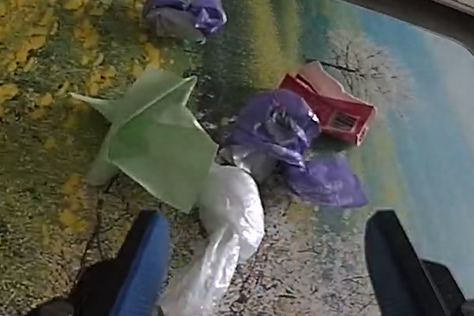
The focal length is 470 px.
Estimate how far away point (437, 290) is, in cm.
8.3
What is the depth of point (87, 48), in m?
0.33
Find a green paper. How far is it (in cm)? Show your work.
Pixel: (156, 142)
Edges: (138, 77), (156, 196)
Apparent size = sqrt((156 - 138)^2 + (196 - 77)^2) = 120 px
True size ≈ 6.3 cm
Depth = focal length * true size / apparent size = 470 * 6.3 / 120 = 24.7 cm
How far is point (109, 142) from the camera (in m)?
0.24
